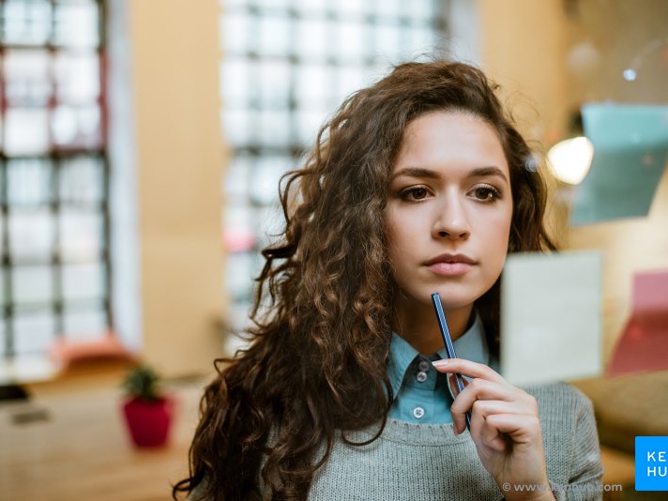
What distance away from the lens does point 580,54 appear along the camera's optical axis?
0.73 meters

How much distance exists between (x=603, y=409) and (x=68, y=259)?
374 centimetres

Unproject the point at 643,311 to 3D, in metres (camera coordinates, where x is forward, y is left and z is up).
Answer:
(0.71, -0.28, -0.06)

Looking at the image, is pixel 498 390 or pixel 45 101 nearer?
pixel 498 390

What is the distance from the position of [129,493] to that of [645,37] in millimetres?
1495

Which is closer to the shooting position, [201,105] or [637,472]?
[637,472]

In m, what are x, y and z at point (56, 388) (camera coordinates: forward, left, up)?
(3.63, 1.30, -0.65)

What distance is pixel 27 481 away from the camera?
1.84m

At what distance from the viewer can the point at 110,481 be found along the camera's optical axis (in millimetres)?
1863

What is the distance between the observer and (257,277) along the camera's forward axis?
0.79 metres

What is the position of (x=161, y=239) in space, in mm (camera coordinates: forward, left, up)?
(3846, 855, 54)

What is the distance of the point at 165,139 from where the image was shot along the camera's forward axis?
12.5ft

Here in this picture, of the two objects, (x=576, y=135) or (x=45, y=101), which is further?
(x=45, y=101)

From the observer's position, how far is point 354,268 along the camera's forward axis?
0.66 metres

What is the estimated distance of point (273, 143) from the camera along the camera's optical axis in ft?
14.8

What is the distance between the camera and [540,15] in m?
0.81

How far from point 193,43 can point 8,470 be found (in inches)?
97.3

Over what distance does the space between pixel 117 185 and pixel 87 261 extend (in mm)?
447

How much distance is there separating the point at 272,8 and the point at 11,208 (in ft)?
5.94

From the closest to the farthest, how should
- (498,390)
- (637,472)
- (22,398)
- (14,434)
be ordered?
1. (498,390)
2. (637,472)
3. (14,434)
4. (22,398)

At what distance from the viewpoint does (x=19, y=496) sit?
1.73 meters

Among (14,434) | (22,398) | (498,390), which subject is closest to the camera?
(498,390)

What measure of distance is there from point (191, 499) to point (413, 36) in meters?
3.69
